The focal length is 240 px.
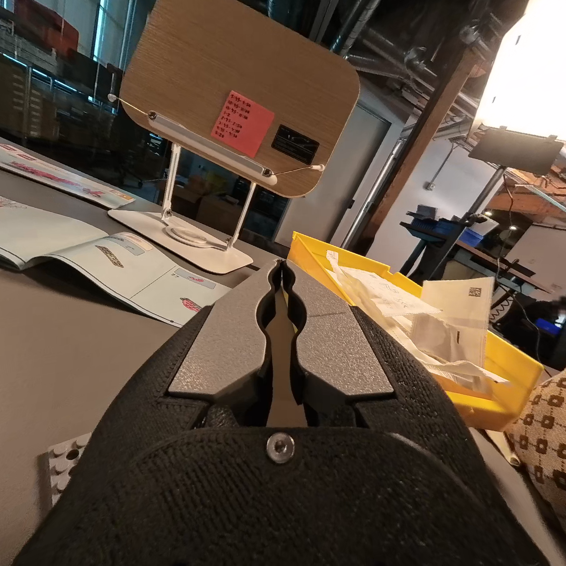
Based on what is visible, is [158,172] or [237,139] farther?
[158,172]

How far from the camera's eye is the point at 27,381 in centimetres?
13.5

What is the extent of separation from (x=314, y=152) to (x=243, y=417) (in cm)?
38.4

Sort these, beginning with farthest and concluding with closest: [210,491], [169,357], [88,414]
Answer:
1. [88,414]
2. [169,357]
3. [210,491]

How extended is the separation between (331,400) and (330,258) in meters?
0.293

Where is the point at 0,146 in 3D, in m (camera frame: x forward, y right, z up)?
(0.430, -0.512, 0.247)

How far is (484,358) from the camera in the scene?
25.4 cm

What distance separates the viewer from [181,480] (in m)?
0.045

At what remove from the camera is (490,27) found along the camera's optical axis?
6.698 ft

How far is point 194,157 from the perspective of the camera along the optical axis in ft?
15.061

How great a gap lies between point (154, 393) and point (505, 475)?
336 millimetres

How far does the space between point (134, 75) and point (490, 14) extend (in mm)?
3189

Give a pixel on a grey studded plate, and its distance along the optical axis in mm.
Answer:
(61, 471), 108 mm

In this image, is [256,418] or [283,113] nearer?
[256,418]

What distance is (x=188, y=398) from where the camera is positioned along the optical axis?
6.4 cm

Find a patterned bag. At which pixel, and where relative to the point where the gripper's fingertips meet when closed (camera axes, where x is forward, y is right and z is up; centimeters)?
(542,434), offset (8.2, 25.7, -16.4)

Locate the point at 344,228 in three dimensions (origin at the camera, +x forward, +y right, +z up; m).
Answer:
(4.190, 1.079, 0.970)

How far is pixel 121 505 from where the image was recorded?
1.67 inches

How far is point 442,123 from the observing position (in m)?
3.307
